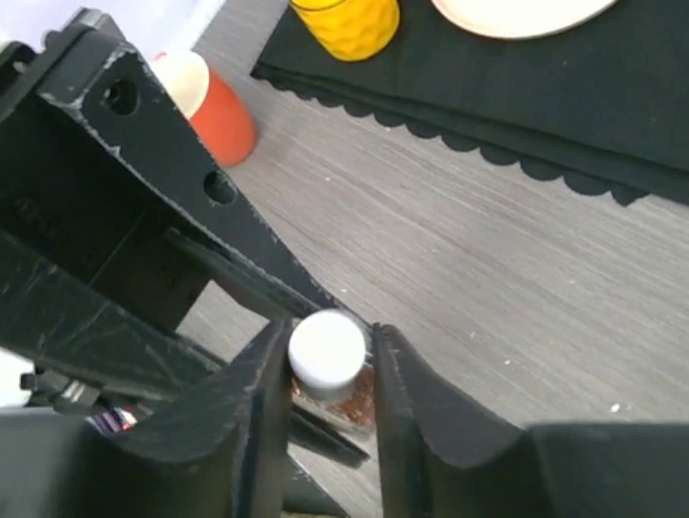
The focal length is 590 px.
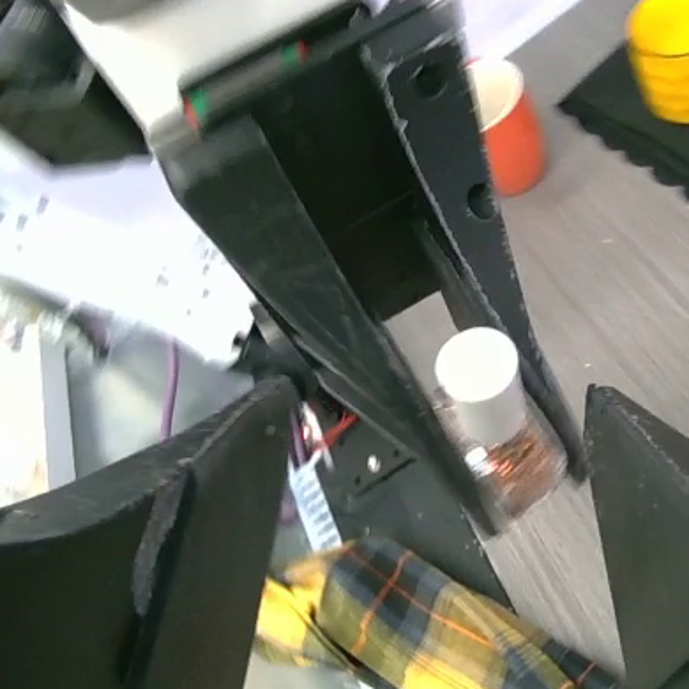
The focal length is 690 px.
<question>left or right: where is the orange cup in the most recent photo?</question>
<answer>Right.</answer>
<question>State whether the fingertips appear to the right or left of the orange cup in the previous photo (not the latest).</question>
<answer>Right.</answer>
